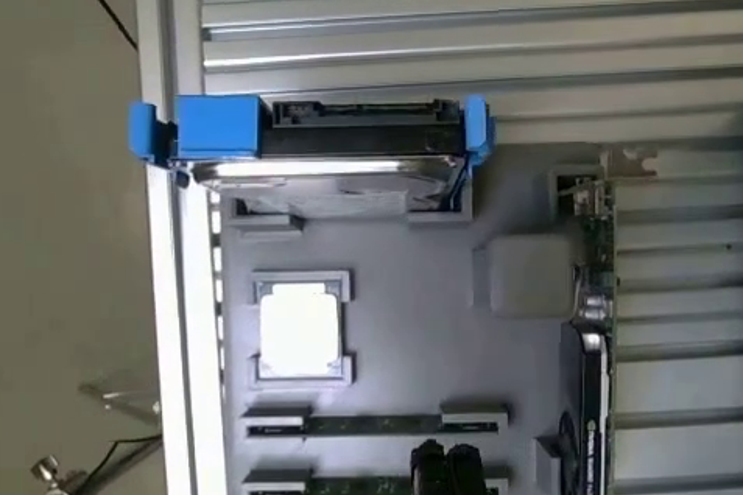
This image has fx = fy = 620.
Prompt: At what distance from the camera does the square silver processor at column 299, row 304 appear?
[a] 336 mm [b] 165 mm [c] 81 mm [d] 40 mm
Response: [a]

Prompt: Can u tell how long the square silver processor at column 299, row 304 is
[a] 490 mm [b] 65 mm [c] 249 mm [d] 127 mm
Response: [b]

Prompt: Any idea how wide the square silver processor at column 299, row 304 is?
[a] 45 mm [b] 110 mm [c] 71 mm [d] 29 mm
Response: [a]

